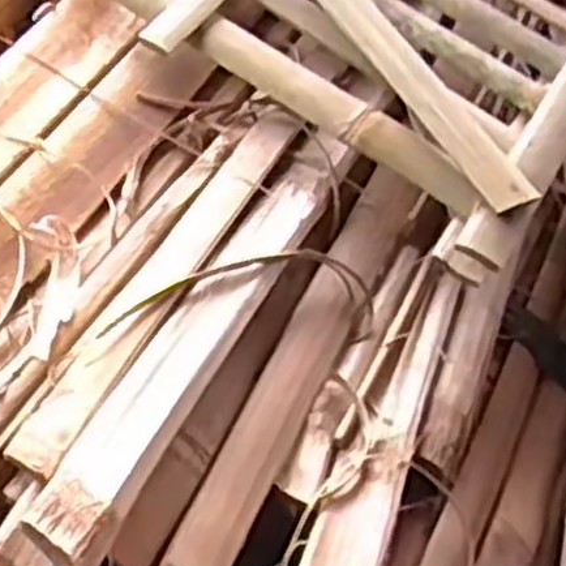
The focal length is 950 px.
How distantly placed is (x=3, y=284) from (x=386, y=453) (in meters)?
0.212

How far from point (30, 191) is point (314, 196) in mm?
162

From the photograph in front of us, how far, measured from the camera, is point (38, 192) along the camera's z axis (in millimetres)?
506

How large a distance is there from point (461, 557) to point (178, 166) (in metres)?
0.252

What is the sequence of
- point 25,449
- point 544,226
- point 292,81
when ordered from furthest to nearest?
point 544,226
point 292,81
point 25,449

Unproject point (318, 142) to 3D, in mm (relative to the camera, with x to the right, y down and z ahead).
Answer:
(21, -82, 559)

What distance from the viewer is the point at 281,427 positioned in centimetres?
50.2

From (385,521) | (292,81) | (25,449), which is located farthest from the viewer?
(292,81)

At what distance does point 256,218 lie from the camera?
53.0 centimetres

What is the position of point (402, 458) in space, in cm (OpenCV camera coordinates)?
(5.8, 8.7, 50.4)

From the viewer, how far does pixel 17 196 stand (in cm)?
50.1

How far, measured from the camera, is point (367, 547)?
18.67 inches

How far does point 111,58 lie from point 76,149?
7.3 centimetres

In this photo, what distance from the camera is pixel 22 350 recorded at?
453 millimetres

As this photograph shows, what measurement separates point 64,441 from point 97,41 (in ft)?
0.838

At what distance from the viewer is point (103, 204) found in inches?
20.21

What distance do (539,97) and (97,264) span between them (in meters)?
0.289

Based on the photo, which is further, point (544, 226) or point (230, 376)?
point (544, 226)

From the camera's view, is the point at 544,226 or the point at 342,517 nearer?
the point at 342,517

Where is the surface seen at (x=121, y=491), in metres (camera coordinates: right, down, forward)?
(-0.071, 0.091, 0.425)

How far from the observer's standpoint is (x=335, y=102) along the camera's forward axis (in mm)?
551

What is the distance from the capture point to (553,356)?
0.618 metres

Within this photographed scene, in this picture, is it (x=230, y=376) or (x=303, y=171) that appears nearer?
(x=230, y=376)
